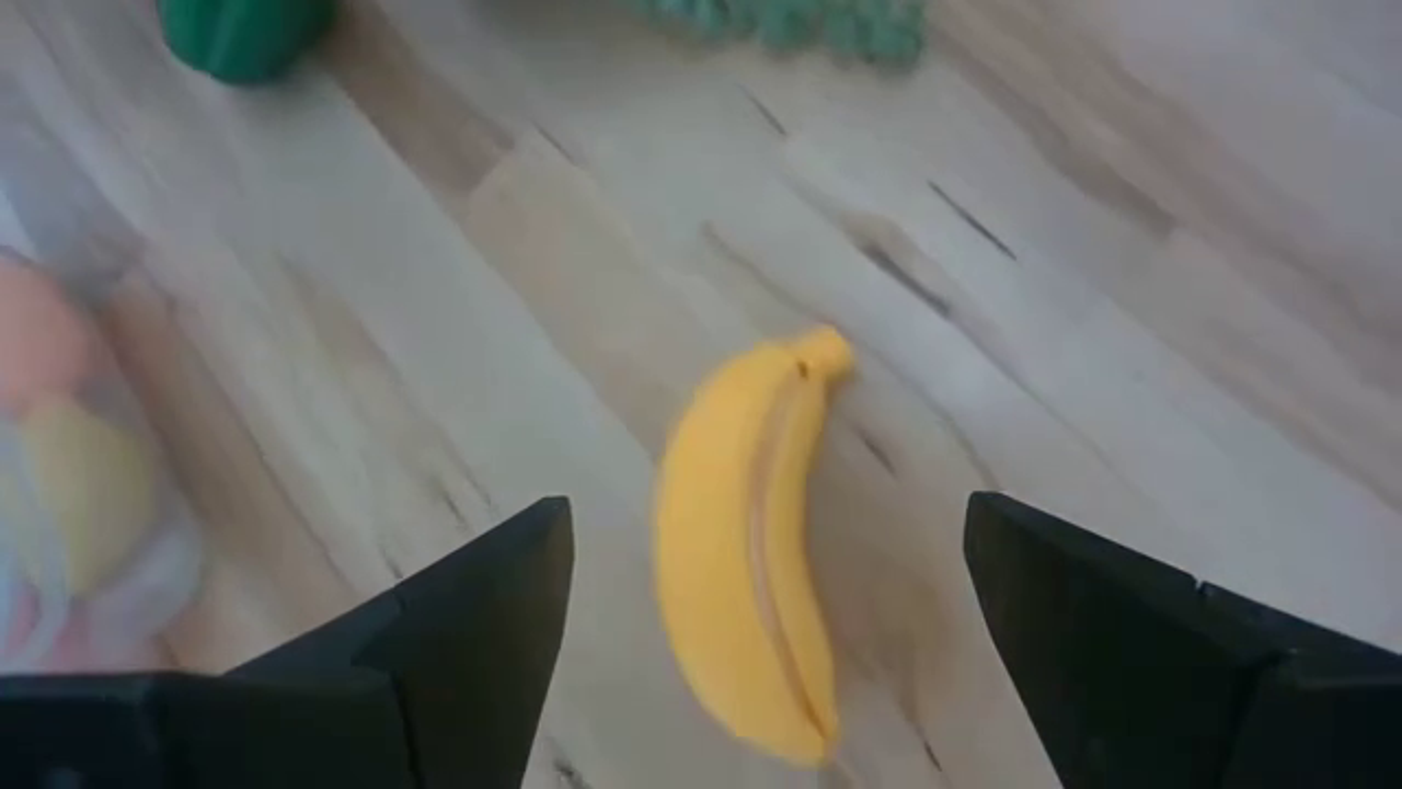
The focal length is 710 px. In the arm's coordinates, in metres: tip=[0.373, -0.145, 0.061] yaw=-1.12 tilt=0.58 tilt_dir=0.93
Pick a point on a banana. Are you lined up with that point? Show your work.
Banana: pixel (737, 601)
Where the gripper would land: (827, 514)
Offset right in the picture ≈ -0.015 m
Offset up in the picture ≈ -0.018 m
Picture right, in the arm's axes = (cos(yaw), sin(yaw)) = (cos(-1.12), sin(-1.12)) = (0.436, -0.900)
Picture up, in the arm's axes = (-sin(yaw), cos(yaw)) = (0.900, 0.436)
Move = offset right × picture right + offset up × picture up = -0.015 × (0.436, -0.900) + (-0.018) × (0.900, 0.436) = (-0.023, 0.006) m
Goal = tip + move = (0.373, -0.145) + (-0.023, 0.006) = (0.350, -0.139) m
Length of the move = √((-0.023)² + 0.006²) = 0.024 m
Lined up (within 0.02 m)? 0.024 ≥ 0.02, so no
